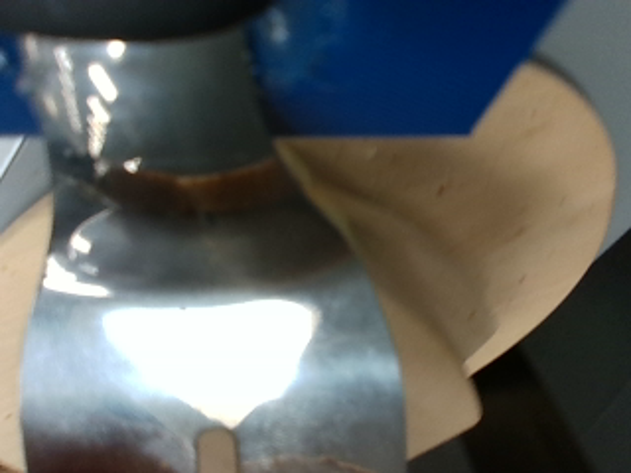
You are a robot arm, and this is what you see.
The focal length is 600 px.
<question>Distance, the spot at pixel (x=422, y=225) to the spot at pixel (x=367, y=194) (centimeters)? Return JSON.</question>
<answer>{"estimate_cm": 2}</answer>
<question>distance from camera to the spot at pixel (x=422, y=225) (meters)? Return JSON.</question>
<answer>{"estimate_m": 0.17}</answer>
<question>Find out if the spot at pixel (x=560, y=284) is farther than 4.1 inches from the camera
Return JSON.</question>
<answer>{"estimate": true}</answer>
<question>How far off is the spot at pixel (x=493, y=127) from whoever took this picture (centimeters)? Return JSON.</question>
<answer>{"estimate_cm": 16}</answer>
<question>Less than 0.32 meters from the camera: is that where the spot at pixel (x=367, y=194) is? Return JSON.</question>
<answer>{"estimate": true}</answer>
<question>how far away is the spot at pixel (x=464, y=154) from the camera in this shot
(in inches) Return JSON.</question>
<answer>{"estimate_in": 6}</answer>
